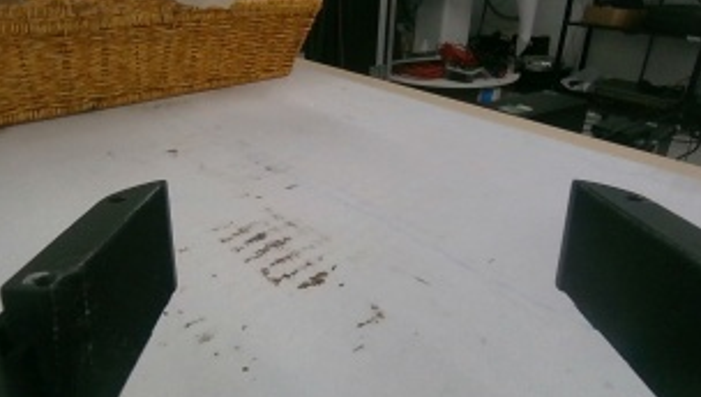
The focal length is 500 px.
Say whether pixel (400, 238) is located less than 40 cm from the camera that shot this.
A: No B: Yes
B
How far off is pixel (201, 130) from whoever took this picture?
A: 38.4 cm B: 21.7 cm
A
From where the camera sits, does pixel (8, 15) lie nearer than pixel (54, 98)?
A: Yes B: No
A
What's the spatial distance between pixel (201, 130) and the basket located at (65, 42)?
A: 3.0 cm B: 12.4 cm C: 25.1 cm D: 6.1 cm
B
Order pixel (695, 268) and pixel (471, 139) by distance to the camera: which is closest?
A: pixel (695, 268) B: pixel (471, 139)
A
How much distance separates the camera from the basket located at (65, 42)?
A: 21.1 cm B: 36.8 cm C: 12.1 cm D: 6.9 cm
B
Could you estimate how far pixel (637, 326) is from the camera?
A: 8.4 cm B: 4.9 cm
A
